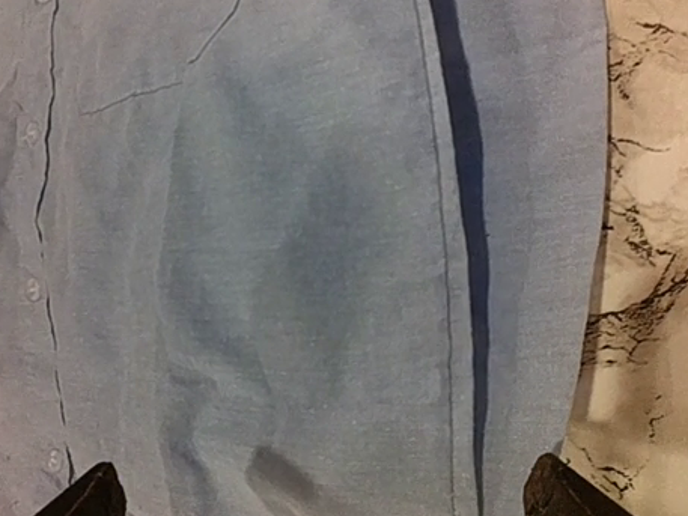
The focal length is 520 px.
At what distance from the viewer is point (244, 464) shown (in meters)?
0.159

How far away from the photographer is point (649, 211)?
13.0 cm

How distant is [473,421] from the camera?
0.449 ft

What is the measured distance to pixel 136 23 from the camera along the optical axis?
0.694 ft

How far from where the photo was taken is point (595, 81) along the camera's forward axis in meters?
0.134

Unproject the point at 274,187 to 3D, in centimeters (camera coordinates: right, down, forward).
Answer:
(-2.1, -2.2, 15.6)

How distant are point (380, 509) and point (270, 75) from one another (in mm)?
139

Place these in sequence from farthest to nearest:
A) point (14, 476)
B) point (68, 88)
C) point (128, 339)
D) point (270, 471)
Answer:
1. point (14, 476)
2. point (68, 88)
3. point (128, 339)
4. point (270, 471)

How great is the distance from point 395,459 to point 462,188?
8.3 cm

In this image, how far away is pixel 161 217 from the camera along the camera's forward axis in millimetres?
182

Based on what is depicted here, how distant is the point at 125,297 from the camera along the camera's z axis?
19.6 centimetres

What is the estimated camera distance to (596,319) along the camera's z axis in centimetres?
13.7

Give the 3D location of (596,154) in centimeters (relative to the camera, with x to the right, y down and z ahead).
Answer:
(7.2, -2.9, 13.3)

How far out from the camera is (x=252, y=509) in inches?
6.30

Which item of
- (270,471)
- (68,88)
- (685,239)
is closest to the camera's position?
(685,239)

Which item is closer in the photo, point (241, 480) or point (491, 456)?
point (491, 456)

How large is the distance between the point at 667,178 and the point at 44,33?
1.016 feet

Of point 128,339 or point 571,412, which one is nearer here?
point 571,412

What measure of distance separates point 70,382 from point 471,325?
0.188 m

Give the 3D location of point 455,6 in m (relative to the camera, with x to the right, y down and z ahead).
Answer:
(0.038, -0.082, 0.153)

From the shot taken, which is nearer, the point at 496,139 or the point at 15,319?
the point at 496,139

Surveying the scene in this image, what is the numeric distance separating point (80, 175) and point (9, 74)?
0.374ft

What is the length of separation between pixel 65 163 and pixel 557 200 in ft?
0.706
